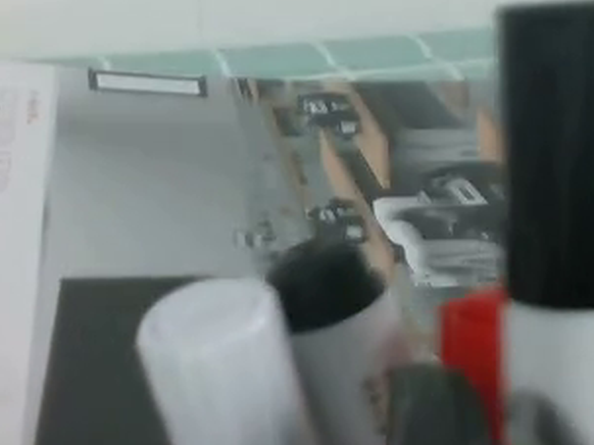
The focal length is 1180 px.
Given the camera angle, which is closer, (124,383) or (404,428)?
(404,428)

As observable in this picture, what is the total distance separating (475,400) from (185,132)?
1.079 feet

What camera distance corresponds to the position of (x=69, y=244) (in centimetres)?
36.4

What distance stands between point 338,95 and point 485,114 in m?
0.056

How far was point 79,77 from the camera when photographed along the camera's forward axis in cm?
44.7

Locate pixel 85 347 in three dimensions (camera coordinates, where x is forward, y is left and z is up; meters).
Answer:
(0.327, 0.058, -0.035)

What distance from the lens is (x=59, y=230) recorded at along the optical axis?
1.211ft

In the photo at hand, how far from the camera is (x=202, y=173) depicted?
0.403 meters

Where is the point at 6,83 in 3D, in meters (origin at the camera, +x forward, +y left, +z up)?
(0.436, 0.107, 0.052)

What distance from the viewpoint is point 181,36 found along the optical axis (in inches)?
18.51

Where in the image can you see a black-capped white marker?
(579, 148)

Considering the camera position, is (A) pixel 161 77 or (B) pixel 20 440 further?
(A) pixel 161 77

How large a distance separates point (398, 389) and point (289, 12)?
0.384 metres

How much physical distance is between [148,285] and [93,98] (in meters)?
0.112

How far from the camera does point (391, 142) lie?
426 millimetres

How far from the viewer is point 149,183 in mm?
397

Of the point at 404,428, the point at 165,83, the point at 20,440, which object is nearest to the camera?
the point at 404,428

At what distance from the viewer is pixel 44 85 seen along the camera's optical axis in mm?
439
